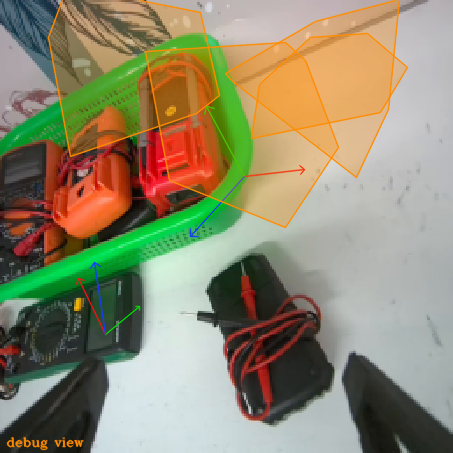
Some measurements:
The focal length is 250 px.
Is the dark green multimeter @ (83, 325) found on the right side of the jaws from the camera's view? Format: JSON {"estimate": false}
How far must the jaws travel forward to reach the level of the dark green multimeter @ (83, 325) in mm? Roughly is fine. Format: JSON {"estimate_mm": 137}
